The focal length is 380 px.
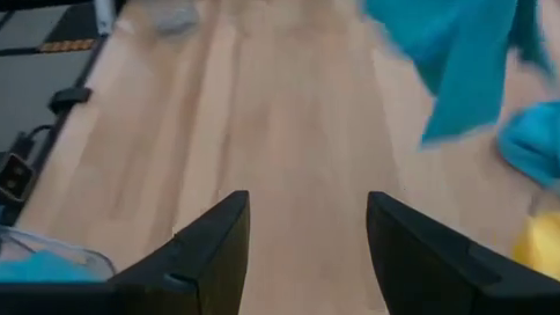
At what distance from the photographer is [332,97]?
0.473 m

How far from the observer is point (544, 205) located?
0.359m

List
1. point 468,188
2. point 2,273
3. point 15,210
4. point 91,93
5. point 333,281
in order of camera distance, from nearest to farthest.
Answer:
point 2,273, point 333,281, point 468,188, point 15,210, point 91,93

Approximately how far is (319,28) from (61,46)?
2.051 m

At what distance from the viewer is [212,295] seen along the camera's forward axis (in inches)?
2.65

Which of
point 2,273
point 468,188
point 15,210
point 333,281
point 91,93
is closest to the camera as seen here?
point 2,273

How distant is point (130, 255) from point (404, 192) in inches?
11.08

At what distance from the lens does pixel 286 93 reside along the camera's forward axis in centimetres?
48.6

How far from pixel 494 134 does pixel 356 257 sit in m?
0.211

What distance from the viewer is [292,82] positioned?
497 millimetres

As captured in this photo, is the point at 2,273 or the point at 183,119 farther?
the point at 183,119

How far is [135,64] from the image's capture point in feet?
1.836

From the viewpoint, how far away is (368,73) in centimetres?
49.1

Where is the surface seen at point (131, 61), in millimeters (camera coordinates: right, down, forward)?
(-227, -146, 565)

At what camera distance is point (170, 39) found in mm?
587

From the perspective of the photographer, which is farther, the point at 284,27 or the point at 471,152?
the point at 284,27

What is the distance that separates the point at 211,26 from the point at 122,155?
10.53 inches

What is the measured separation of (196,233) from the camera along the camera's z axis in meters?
0.077

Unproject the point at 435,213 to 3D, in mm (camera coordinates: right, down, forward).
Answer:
(150, 54, 366)

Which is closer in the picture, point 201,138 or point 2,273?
point 2,273

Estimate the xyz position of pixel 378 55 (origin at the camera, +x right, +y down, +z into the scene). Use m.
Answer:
(0.136, -0.141, 0.511)

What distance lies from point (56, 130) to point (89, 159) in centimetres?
8.5

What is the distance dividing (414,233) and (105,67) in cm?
58.8
